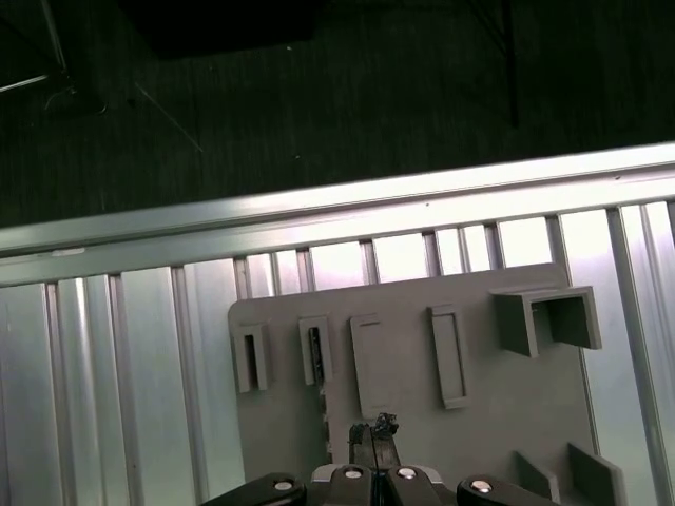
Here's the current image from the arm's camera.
point <575, 59> rearward offset from point <243, 322> - 84.6 centimetres
measured depth of point <504, 199> - 26.4 centimetres
point <294, 411> distance from viewpoint - 24.7 centimetres
point <582, 354> observed depth - 25.6 centimetres
point <342, 458> observed depth - 24.5 centimetres
